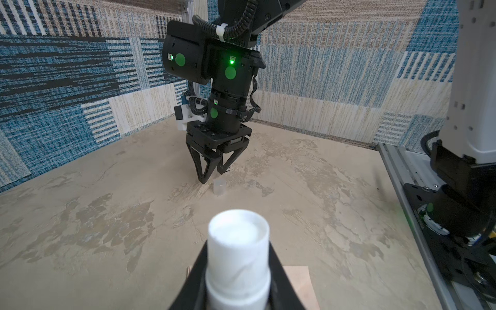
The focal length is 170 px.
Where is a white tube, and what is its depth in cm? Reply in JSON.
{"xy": [238, 271], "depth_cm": 5.9}
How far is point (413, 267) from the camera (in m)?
0.248
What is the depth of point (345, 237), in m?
0.282
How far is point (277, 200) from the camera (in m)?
0.344
